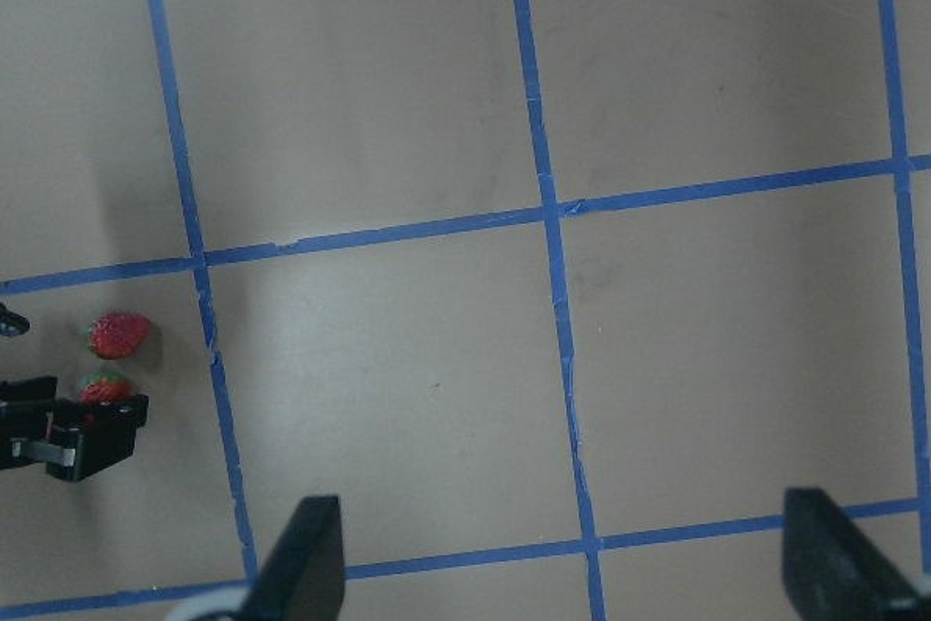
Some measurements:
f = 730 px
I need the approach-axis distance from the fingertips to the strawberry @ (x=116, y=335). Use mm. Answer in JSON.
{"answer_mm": 313}
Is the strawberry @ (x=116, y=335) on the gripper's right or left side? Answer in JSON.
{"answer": "left"}
